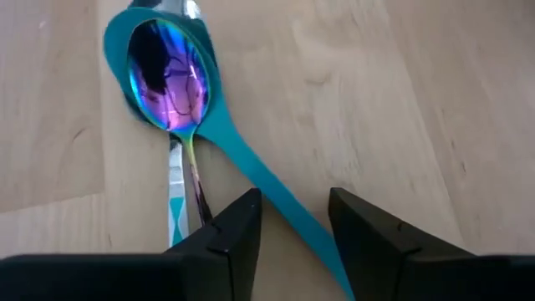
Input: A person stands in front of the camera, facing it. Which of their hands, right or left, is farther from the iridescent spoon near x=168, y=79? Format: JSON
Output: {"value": "left"}
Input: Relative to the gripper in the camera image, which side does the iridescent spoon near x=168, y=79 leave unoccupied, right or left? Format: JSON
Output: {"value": "right"}
